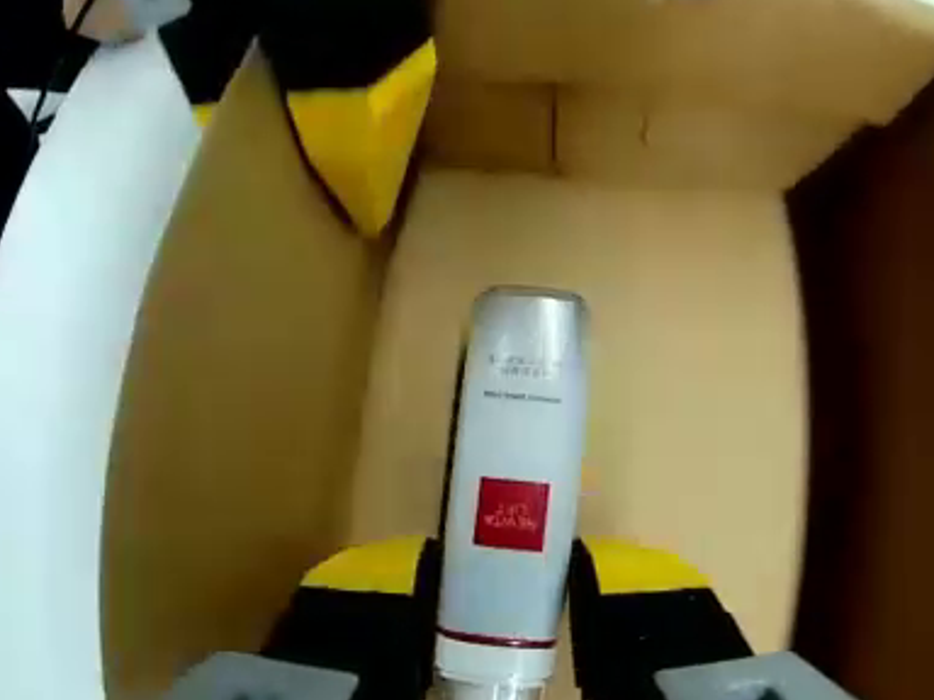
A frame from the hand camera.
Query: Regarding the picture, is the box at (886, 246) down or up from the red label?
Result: Up.
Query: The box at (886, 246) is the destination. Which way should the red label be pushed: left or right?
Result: Right.
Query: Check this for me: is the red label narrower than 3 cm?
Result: Yes.
